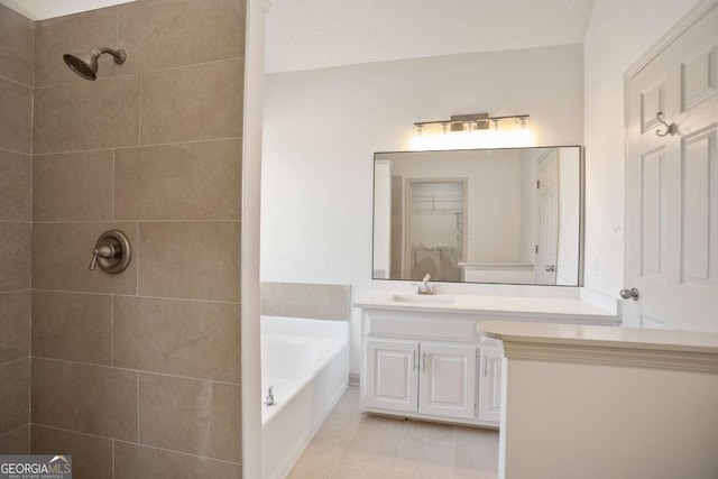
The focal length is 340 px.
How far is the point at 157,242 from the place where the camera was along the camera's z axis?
1.08 m

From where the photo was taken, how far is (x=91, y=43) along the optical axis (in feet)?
3.79

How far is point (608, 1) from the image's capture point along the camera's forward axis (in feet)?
6.71

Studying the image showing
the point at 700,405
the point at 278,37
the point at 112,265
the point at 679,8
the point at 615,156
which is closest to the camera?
the point at 700,405

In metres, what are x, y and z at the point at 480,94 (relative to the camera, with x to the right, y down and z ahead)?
(0.96, -1.15, 2.66)

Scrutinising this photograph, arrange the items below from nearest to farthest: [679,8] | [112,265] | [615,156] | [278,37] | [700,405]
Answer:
[700,405]
[112,265]
[679,8]
[615,156]
[278,37]

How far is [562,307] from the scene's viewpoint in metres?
2.17

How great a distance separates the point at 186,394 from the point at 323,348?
66.6 inches

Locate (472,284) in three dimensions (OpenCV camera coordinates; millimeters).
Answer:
(904, 356, 2670)

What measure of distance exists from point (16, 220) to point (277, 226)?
1904 mm

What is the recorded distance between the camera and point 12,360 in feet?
3.83

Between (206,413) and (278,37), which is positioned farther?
(278,37)

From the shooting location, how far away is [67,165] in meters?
1.17

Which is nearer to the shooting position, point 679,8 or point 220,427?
point 220,427

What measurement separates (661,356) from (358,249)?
216 cm

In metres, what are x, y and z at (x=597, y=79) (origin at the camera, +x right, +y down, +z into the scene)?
(1.59, -1.07, 2.24)

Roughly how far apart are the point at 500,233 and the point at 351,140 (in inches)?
56.7

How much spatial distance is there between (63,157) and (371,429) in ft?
7.13

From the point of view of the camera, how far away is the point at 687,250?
1.34m

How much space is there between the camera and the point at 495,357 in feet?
7.02

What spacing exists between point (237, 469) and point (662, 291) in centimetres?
186

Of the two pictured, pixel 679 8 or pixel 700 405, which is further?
pixel 679 8

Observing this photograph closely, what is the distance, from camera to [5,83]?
1132 mm
